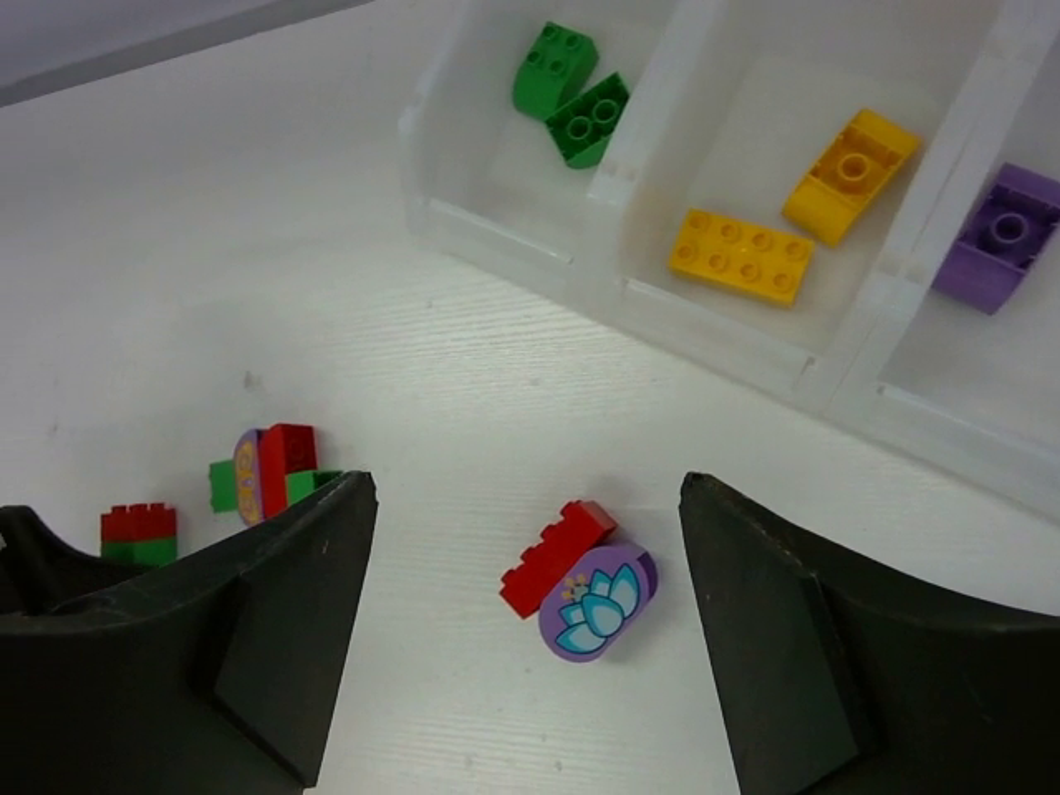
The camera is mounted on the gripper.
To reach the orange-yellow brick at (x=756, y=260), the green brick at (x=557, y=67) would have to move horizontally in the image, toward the right.
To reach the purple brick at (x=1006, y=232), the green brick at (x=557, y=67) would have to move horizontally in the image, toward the right.
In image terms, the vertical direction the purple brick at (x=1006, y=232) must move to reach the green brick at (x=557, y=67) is up.
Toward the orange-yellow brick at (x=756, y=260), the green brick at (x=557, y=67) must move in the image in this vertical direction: down.
